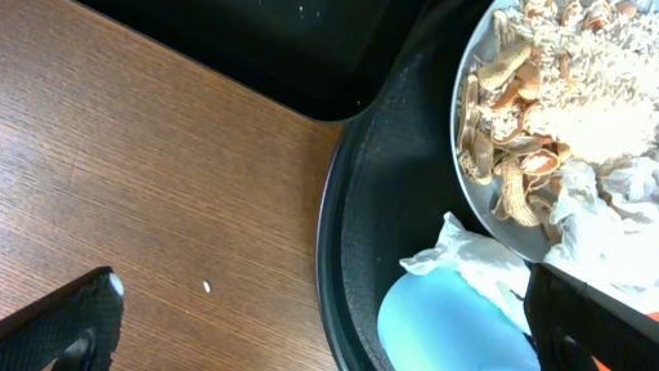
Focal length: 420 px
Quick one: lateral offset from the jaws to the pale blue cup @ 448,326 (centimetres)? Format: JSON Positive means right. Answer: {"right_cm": 6.1}
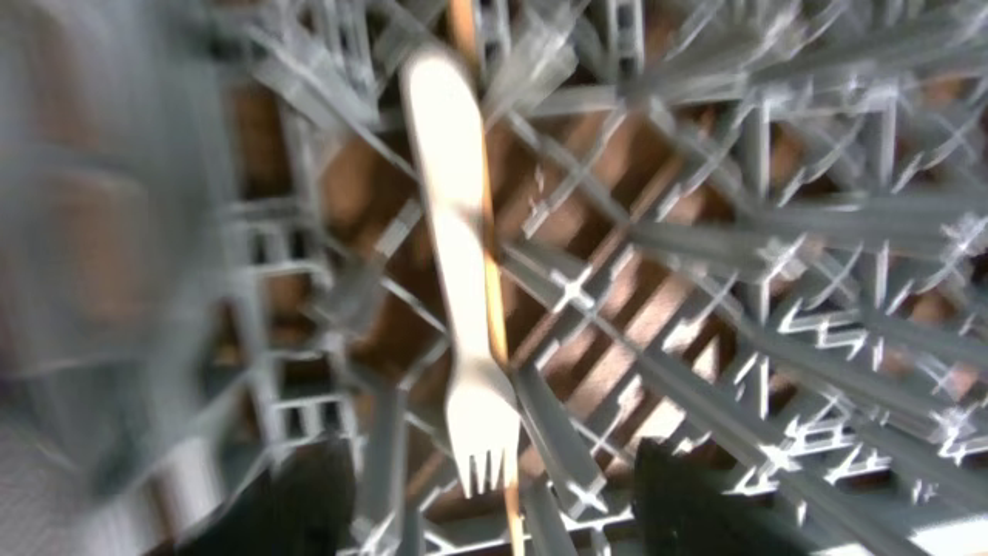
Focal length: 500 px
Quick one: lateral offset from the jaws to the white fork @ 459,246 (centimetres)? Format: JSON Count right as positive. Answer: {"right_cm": -1.1}
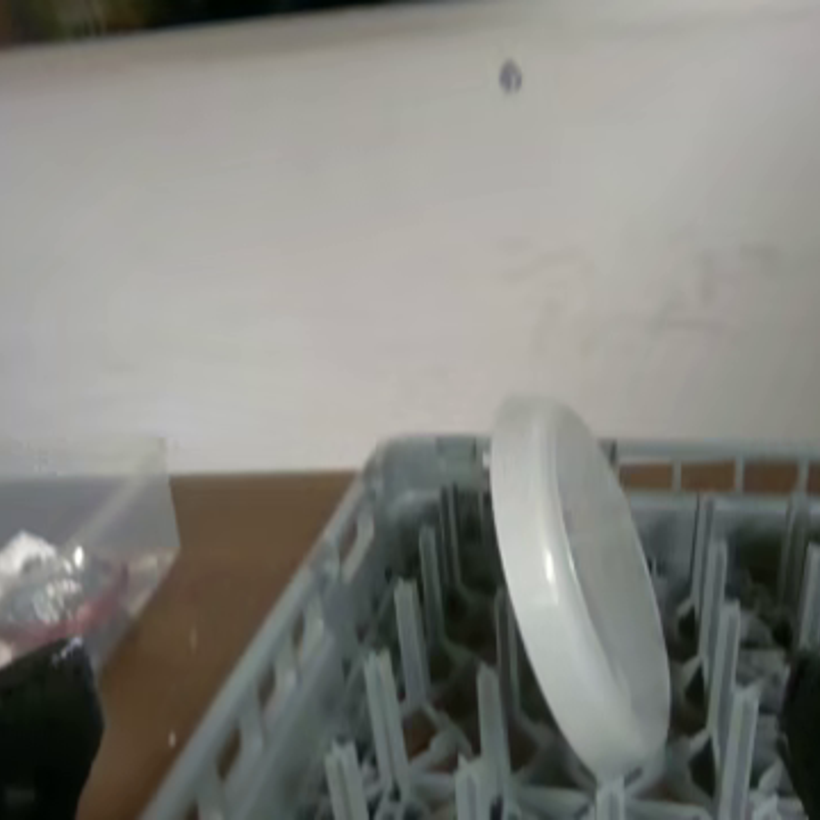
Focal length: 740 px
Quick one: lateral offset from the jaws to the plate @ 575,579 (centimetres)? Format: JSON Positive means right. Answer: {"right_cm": 5.0}
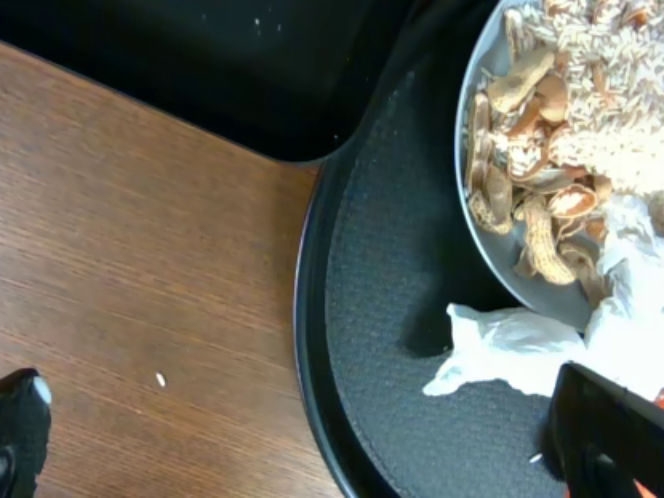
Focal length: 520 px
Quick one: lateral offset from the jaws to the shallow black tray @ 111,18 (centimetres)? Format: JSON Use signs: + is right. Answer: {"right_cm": -7.7}
